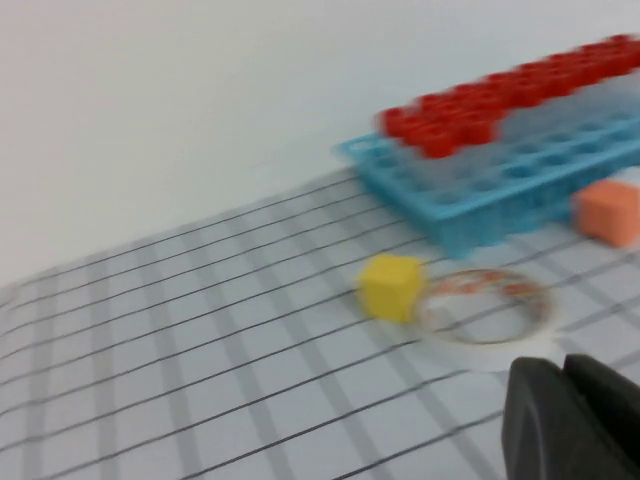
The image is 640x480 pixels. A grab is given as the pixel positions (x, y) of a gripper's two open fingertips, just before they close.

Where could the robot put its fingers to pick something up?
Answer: [[337, 320], [461, 309]]

